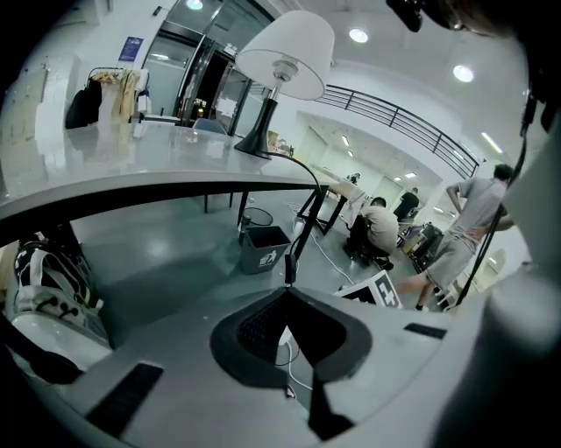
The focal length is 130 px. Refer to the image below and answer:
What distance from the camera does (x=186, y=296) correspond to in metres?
0.558

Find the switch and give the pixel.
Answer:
[288,269]

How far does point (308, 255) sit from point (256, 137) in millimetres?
1149

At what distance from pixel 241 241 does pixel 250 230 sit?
12.02 inches

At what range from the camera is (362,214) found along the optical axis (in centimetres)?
144.9

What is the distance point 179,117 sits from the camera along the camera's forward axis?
68.44 inches

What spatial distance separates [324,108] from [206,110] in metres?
3.529

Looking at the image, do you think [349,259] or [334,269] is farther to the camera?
[349,259]

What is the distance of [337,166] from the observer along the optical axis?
18.197 feet

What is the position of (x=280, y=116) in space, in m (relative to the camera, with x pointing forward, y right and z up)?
(3.553, -0.091, 3.404)

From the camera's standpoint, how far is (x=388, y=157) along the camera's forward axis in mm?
3527

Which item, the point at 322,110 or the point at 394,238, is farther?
the point at 322,110

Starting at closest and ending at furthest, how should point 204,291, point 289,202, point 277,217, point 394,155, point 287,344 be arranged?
point 287,344
point 204,291
point 277,217
point 289,202
point 394,155

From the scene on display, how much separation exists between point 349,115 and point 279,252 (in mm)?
4664

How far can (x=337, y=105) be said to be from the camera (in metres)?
3.221

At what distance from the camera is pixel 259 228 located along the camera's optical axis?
82.9cm

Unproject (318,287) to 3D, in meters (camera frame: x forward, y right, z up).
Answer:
(0.959, 0.278, -0.499)

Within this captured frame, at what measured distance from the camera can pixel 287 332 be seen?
0.588 metres
